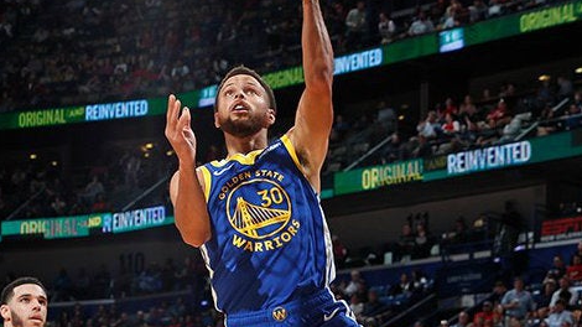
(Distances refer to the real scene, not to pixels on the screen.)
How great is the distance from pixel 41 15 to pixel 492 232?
62.9ft

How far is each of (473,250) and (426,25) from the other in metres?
5.75

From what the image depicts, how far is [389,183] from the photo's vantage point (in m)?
30.3

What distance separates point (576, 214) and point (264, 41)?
11230 millimetres

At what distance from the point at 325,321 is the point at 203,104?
28.1 metres

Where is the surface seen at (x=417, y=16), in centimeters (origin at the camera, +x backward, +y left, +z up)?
(-3279, -308, 355)

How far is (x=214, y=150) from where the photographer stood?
3690 cm

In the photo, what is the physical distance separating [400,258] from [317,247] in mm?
24816

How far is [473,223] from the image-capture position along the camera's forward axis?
32.2 m

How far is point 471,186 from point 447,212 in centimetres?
178

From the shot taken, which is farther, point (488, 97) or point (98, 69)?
point (98, 69)

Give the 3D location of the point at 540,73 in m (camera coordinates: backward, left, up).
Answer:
(-33.40, -6.17, 2.22)

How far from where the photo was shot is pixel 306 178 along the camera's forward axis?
21.8 feet

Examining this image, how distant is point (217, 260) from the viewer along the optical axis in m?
6.53

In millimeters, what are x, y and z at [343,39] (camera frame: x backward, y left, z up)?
(-33846, -1319, 3114)

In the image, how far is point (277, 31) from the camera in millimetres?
35949

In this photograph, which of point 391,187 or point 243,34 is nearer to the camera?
point 391,187

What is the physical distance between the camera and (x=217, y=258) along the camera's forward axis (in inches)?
257

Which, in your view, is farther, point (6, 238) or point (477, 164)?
point (6, 238)

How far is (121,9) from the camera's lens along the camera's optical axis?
4135 centimetres

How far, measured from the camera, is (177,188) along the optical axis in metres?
6.40
